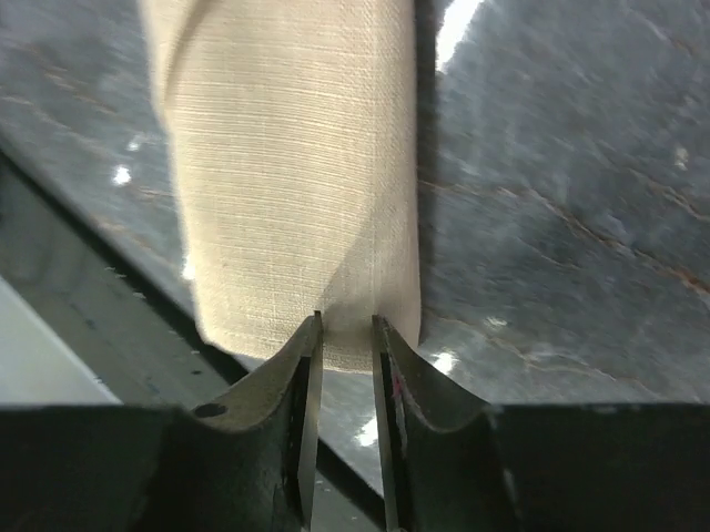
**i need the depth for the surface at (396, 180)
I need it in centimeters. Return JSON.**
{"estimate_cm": 13.3}

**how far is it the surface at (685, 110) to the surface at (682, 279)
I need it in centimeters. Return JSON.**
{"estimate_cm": 4.3}

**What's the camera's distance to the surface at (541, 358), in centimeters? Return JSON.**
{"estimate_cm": 14.2}

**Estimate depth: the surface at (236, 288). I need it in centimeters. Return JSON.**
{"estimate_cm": 16.3}

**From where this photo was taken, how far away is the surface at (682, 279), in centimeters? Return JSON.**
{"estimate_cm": 11.3}

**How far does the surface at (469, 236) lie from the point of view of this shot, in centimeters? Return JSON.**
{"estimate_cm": 13.7}

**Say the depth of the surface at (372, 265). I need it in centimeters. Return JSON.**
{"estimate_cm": 14.4}

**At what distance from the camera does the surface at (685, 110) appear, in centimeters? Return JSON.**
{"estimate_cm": 9.9}

